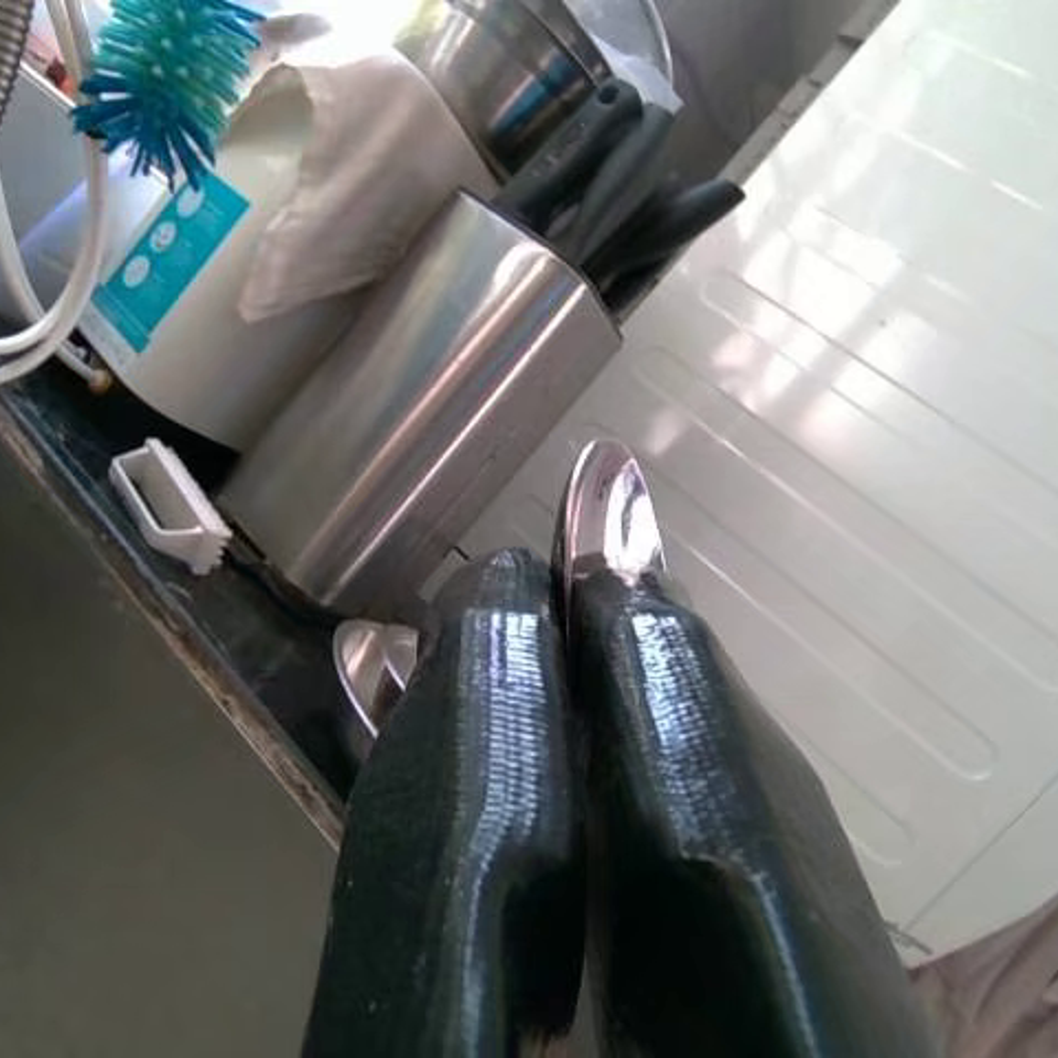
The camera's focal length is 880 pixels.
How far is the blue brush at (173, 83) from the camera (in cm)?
33.5
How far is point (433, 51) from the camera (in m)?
0.52
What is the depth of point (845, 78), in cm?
59.4
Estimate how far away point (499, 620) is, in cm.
7.2
